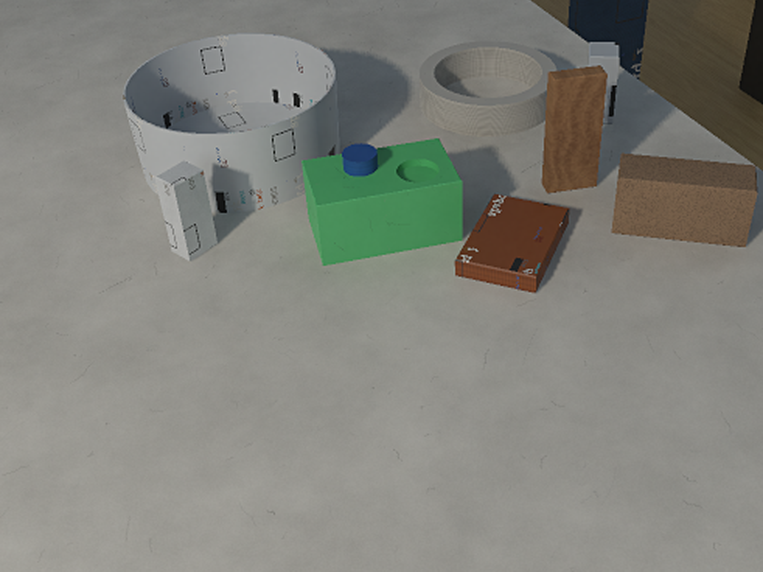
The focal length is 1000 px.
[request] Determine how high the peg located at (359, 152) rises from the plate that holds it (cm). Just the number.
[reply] 1.0
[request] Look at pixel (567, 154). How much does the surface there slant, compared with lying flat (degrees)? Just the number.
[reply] 90
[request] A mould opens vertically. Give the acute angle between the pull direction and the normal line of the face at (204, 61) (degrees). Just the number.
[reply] 88
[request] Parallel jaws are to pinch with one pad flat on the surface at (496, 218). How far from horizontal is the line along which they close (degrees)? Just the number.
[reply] 90
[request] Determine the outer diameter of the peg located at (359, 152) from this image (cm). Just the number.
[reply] 2.0
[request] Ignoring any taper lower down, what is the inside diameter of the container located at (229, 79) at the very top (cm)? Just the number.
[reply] 13.3
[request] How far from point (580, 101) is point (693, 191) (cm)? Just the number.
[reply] 8.5
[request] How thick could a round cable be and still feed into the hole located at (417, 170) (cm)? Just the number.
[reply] 2.5
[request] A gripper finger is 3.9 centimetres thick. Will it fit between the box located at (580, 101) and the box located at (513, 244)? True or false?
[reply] false
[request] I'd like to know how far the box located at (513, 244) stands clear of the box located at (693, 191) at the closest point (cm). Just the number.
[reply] 2.6
